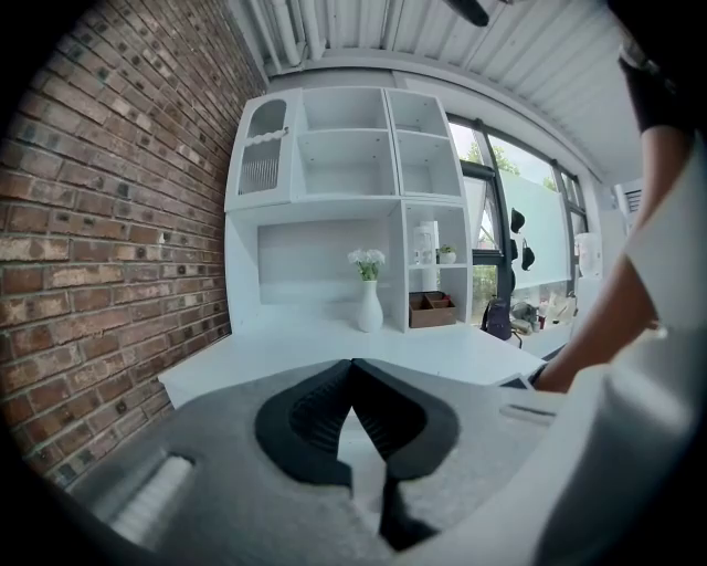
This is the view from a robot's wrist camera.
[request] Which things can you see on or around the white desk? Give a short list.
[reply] Vase of flowers, brown organizer box, small potted plant, shelves, brick wall, windows
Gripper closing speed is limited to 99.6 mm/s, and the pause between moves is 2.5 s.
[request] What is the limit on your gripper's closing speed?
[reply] 99.6 mm/s
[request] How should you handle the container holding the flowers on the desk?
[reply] Grip it gently around its body and keep it upright so it doesn't tip or break.
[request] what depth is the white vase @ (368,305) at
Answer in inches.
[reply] 25.0 inches.
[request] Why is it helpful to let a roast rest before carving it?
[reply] Resting lets the juices settle back into the meat, so less runs out when it is cut.
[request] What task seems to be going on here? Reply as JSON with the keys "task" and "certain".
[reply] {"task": "approaching a white desk with shelves, perhaps to handle or tidy items", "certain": false}
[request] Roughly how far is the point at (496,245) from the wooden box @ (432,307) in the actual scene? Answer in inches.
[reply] 51.3 inches.
